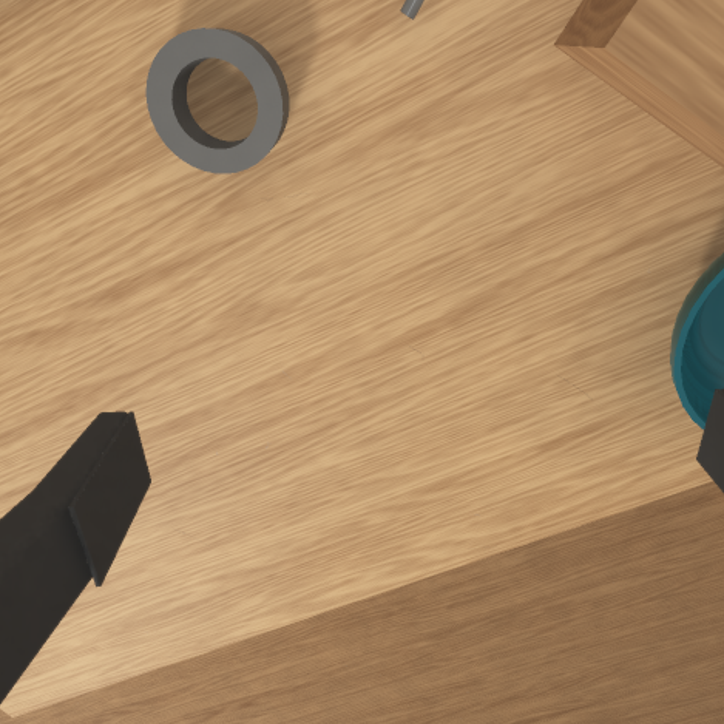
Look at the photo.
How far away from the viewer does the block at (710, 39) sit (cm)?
around 16.7 centimetres
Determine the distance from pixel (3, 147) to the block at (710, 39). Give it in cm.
around 26.6 centimetres
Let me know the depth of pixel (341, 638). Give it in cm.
around 136.3 centimetres
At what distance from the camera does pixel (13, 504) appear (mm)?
around 343 millimetres
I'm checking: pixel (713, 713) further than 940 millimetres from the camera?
yes
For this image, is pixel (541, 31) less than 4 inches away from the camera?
no
